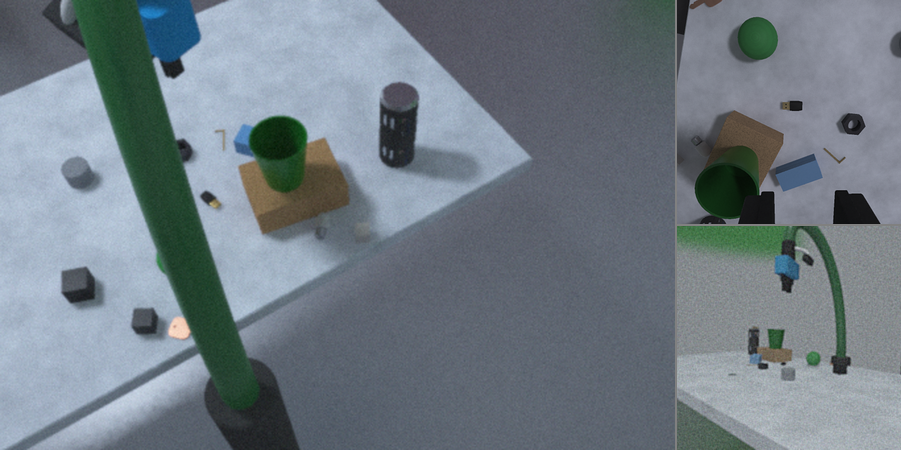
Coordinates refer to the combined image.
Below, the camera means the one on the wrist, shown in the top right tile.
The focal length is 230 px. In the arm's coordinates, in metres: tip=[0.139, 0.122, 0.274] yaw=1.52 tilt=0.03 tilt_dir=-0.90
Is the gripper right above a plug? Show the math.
Plug: at (793, 105)
Spot straight below the gripper: (792, 106)
Gap right in the picture ≈ 0.001 m
Gap up in the picture ≈ 0.000 m
Picture right, in the arm's axes = (cos(yaw), sin(yaw)) = (cos(1.52), sin(1.52)) = (0.051, 0.999)
Picture up, in the arm's axes = (-sin(yaw), cos(yaw)) = (-0.999, 0.051)
Move = gap right * picture right + gap up * picture up = 0.001 * (0.051, 0.999) + 0.000 * (-0.999, 0.051) = (0.000, 0.001) m
Goal = tip + move = (0.139, 0.122) + (0.000, 0.001) = (0.139, 0.123) m
Distance to move = sqrt(0.000^2 + 0.001^2) = 0.001 m
Lined up (within 0.02 m)? 0.001 < 0.02, so yes
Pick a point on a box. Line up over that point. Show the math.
Box: at (750, 138)
Spot straight below the gripper: (792, 106)
Gap right in the picture ≈ -0.065 m
Gap up in the picture ≈ -0.041 m
Picture right, in the arm's axes = (cos(yaw), sin(yaw)) = (cos(1.52), sin(1.52)) = (0.051, 0.999)
Picture up, in the arm's axes = (-sin(yaw), cos(yaw)) = (-0.999, 0.051)
Move = gap right * picture right + gap up * picture up = -0.065 * (0.051, 0.999) + (-0.041) * (-0.999, 0.051) = (0.038, -0.067) m
Goal = tip + move = (0.139, 0.122) + (0.038, -0.067) = (0.177, 0.055) m
Distance to move = sqrt(0.038^2 + (-0.067)^2) = 0.077 m
Lined up before moving (within 0.02 m)? 0.077 >= 0.02, so no
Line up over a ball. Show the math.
Ball: at (757, 38)
Spot straight below the gripper: (792, 106)
Gap right in the picture ≈ -0.047 m
Gap up in the picture ≈ 0.099 m
Picture right, in the arm's axes = (cos(yaw), sin(yaw)) = (cos(1.52), sin(1.52)) = (0.051, 0.999)
Picture up, in the arm's axes = (-sin(yaw), cos(yaw)) = (-0.999, 0.051)
Move = gap right * picture right + gap up * picture up = -0.047 * (0.051, 0.999) + 0.099 * (-0.999, 0.051) = (-0.101, -0.042) m
Goal = tip + move = (0.139, 0.122) + (-0.101, -0.042) = (0.038, 0.080) m
Distance to move = sqrt((-0.101)^2 + (-0.042)^2) = 0.109 m
Lined up before moving (within 0.02 m)? 0.109 >= 0.02, so no
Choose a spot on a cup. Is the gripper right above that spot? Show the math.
Cup: at (728, 182)
Spot straight below the gripper: (792, 106)
Gap right in the picture ≈ -0.096 m
Gap up in the picture ≈ -0.103 m
Picture right, in the arm's axes = (cos(yaw), sin(yaw)) = (cos(1.52), sin(1.52)) = (0.051, 0.999)
Picture up, in the arm's axes = (-sin(yaw), cos(yaw)) = (-0.999, 0.051)
Move = gap right * picture right + gap up * picture up = -0.096 * (0.051, 0.999) + (-0.103) * (-0.999, 0.051) = (0.098, -0.101) m
Goal = tip + move = (0.139, 0.122) + (0.098, -0.101) = (0.237, 0.021) m
Distance to move = sqrt(0.098^2 + (-0.101)^2) = 0.141 m
Lined up (within 0.02 m)? 0.141 >= 0.02, so no
